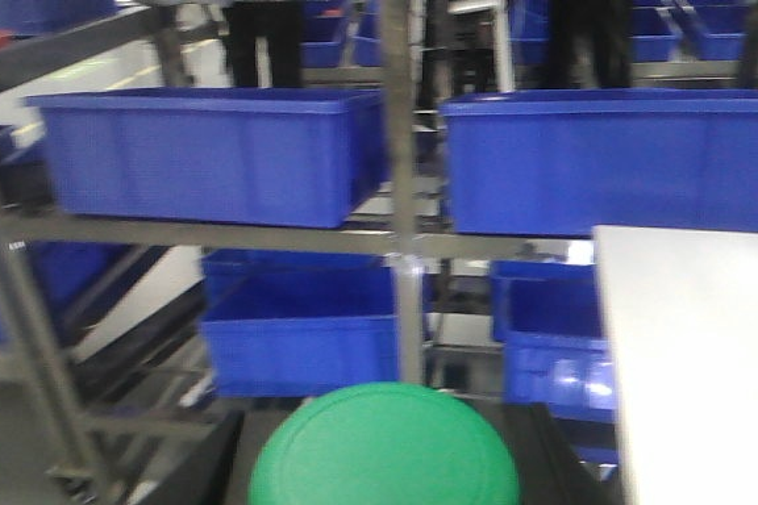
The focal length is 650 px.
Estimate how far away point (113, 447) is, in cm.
134.2
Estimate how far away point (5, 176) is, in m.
1.00
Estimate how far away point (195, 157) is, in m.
0.90
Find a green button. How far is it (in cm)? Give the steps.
Pixel: (384, 487)
Opposite edges: (249, 499), (519, 499)
Size in the image = 519 - 249 = 270 px
True size ≈ 3.6 cm
Depth = focal length · true size / size in the image = 650 · 3.6 / 270 = 8.7 cm
